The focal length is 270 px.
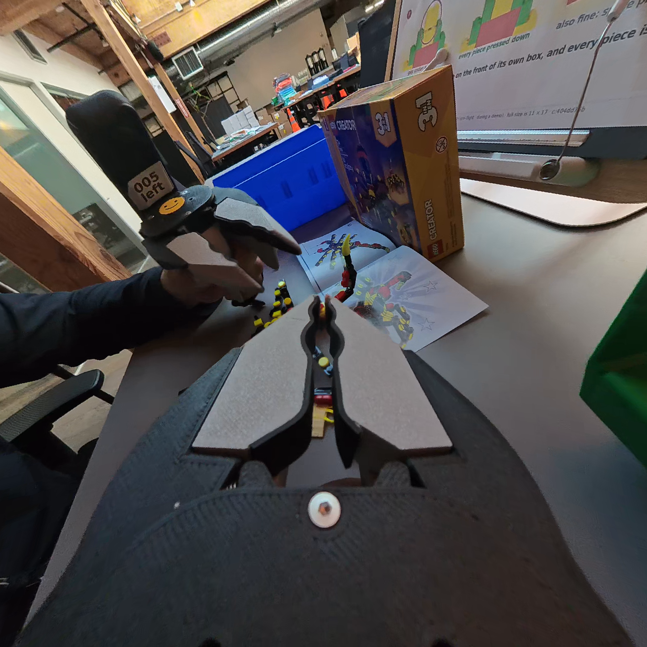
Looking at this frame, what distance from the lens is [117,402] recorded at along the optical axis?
0.315 meters

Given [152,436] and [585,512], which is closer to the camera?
[152,436]

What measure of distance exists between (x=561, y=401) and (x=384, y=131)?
8.57 inches

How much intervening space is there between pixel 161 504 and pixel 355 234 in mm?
356

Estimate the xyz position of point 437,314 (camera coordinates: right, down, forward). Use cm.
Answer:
(9.2, -0.7, 21.9)

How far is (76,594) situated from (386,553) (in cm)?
5.0

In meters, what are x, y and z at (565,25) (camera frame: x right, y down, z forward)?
(0.153, -0.188, 0.172)

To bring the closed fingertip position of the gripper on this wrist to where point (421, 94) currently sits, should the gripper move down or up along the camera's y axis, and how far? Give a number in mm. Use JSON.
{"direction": "up", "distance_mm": 142}

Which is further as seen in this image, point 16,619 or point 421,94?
point 16,619

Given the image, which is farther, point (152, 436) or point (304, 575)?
point (152, 436)

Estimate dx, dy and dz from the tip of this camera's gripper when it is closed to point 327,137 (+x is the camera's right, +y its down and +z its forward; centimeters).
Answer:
(0.5, -21.9, 18.8)

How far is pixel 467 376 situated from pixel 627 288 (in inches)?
4.63

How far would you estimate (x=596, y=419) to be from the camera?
0.135 metres

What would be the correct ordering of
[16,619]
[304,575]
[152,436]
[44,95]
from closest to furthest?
[304,575] < [152,436] < [16,619] < [44,95]

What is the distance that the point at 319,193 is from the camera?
448 mm

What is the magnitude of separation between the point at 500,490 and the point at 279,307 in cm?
25.7

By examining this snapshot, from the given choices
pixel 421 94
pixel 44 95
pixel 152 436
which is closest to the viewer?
pixel 152 436

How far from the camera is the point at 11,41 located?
3.722 meters

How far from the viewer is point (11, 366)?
1.136ft

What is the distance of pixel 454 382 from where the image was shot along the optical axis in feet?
0.580

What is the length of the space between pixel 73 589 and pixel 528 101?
1.038 feet

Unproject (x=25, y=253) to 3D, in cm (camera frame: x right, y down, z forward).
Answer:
(-95.9, -22.4, 87.2)

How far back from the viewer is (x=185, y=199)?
0.257m

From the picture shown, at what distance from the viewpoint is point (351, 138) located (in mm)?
270

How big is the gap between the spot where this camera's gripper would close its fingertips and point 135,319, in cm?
34.0

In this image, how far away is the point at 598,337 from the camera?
0.529ft

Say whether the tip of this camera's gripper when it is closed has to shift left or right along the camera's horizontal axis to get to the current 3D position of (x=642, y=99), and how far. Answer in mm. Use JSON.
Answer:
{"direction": "right", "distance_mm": 172}
